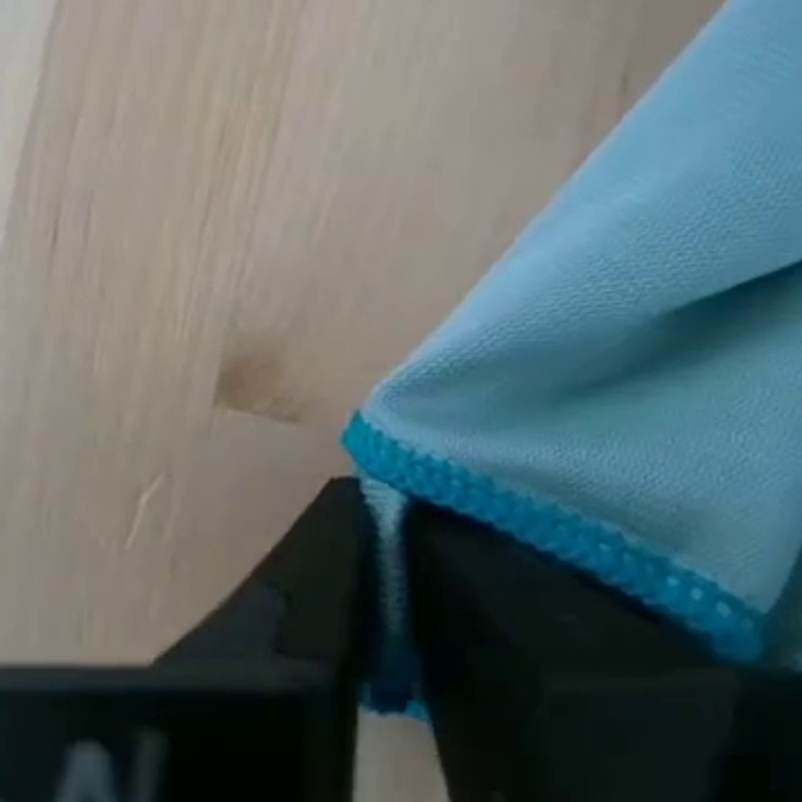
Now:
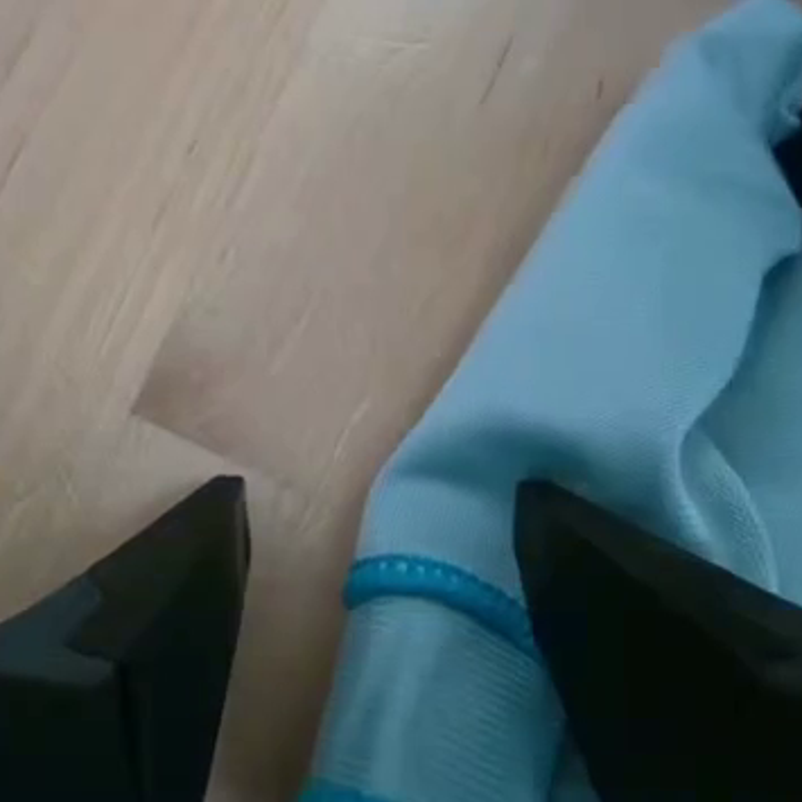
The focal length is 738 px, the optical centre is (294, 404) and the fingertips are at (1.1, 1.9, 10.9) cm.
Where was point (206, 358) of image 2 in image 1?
[272, 340]
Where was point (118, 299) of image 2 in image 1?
[189, 311]
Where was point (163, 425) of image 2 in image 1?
[240, 409]
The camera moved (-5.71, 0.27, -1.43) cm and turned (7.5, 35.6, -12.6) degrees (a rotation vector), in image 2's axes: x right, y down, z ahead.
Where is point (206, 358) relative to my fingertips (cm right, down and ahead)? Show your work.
Same point in image 1: (272, 340)
Lens distortion: small
With the camera's turn undone = (272, 340) rotated by (-7.5, -35.6, 12.6) degrees = (-255, 371)
Disparity in x = -255 - 206 = -461 px
Pixels from centre = -255 - 294 = -549 px
Depth = (focal length * move right - pixels from centre * move ahead) / disparity = (738 * (-5.71) - (-549) * (-1.43)) / (-461) = (-4213.98 - 785.07) / (-461) = -4999.05 / (-461) = 10.8 cm
Right of the camera = (x - centre x) * depth / focal length = (206 - 294) * 10.8 / 738 = -1.3 cm
Down from the camera = (y - centre y) * depth / focal length = (358 - 404) * 10.8 / 738 = -0.7 cm
Offset = (right, down, depth) - fingertips = (-1.3, -0.7, 10.8) - (1.1, 1.9, 10.9) = (-2.4, -2.6, -0.1) cm
Between the fingers? no
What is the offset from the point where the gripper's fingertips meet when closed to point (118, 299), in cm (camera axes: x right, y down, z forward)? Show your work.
Same point in image 1: (189, 311)
Lens distortion: small
With the camera's turn undone = (189, 311) rotated by (-7.5, -35.6, 12.6) degrees = (-377, 304)
Disparity in x = -377 - 118 = -495 px
Pixels from centre = -377 - 294 = -671 px
Depth = (focal length * move right - pixels from centre * move ahead) / disparity = (738 * (-5.71) - (-671) * (-1.43)) / (-495) = (-4213.98 - 959.53) / (-495) = -5173.51 / (-495) = 10.5 cm
Right of the camera = (x - centre x) * depth / focal length = (118 - 294) * 10.5 / 738 = -2.5 cm
Down from the camera = (y - centre y) * depth / focal length = (299 - 404) * 10.5 / 738 = -1.5 cm
Offset = (right, down, depth) - fingertips = (-2.5, -1.5, 10.5) - (1.1, 1.9, 10.9) = (-3.6, -3.4, -0.4) cm
Between the fingers? no
